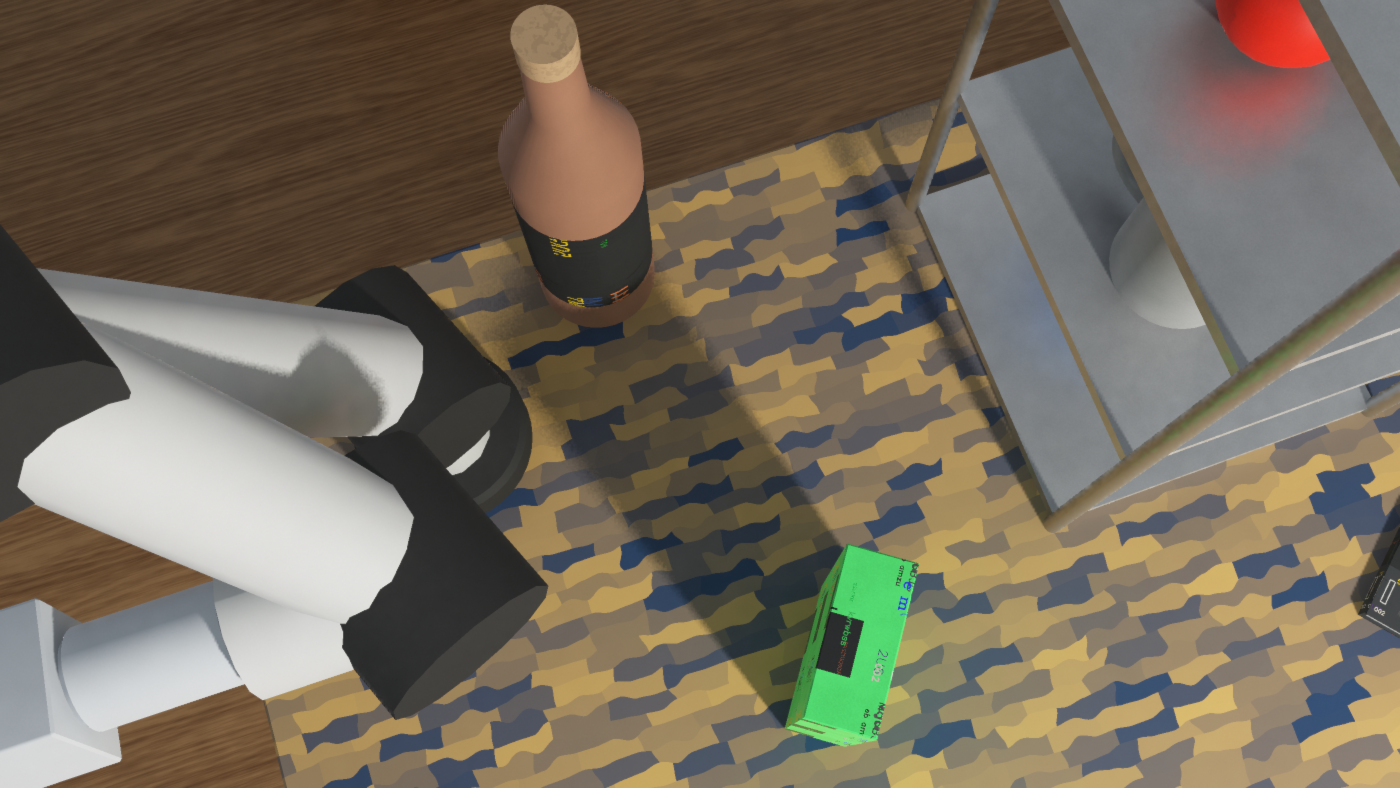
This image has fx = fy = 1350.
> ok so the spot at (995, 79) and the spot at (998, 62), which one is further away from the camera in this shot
It would be the spot at (998, 62).
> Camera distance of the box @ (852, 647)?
It's roughly 26 inches from the lens.
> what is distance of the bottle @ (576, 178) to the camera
It's roughly 27 inches from the lens.
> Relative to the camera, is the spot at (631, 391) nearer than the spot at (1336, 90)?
no
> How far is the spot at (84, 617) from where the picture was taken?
About 61 inches.
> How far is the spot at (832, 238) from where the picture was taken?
About 35 inches.
